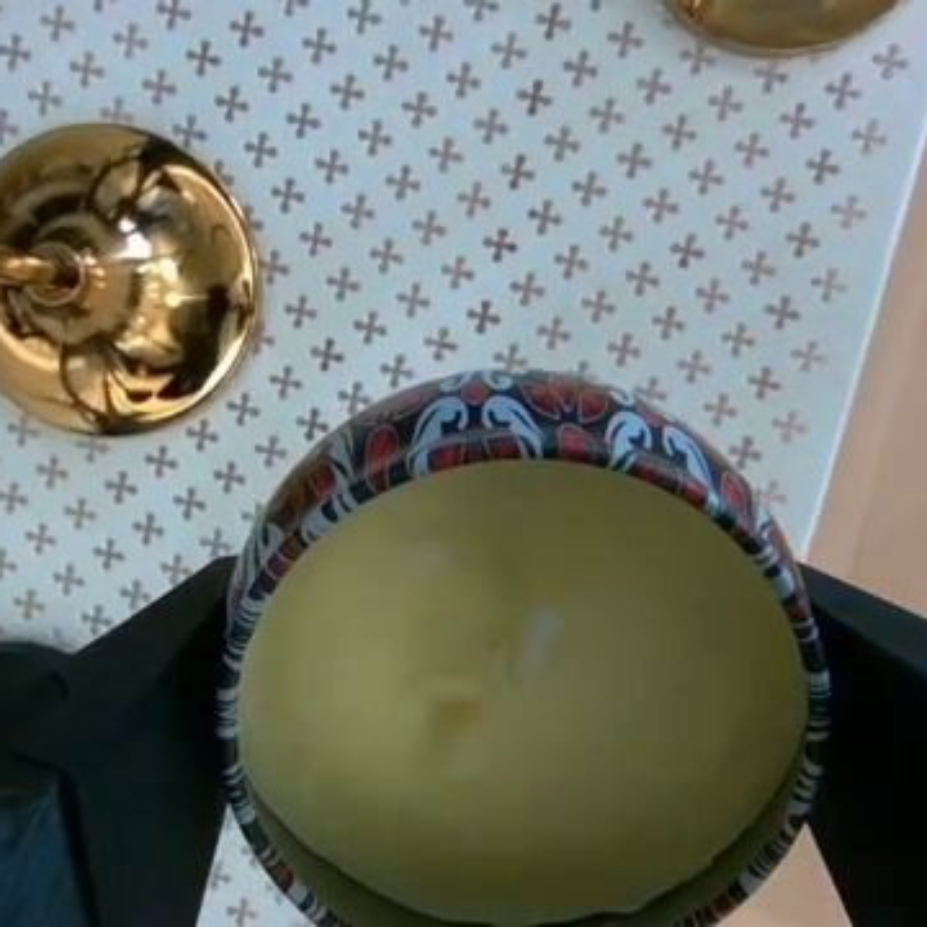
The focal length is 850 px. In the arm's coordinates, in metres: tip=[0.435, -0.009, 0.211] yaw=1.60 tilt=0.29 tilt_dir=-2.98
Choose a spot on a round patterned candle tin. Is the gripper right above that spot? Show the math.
Round patterned candle tin: at (516, 683)
Going straight down, the gripper lands at: (518, 608)
Gap right in the image ≈ -0.002 m
Gap up in the image ≈ -0.003 m
Image right, in the arm's axes = (cos(yaw), sin(yaw)) = (cos(1.60), sin(1.60)) = (-0.029, 1.000)
Image up, in the arm's axes = (-sin(yaw), cos(yaw)) = (-1.000, -0.029)
Move = gap right × image right + gap up × image up = -0.002 × (-0.029, 1.000) + (-0.003) × (-1.000, -0.029) = (0.003, -0.002) m
Goal = tip + move = (0.435, -0.009) + (0.003, -0.002) = (0.438, -0.011) m
Length of the move = √(0.003² + (-0.002)²) = 0.004 m
Lined up (within 0.02 m)? 0.004 < 0.02, so yes
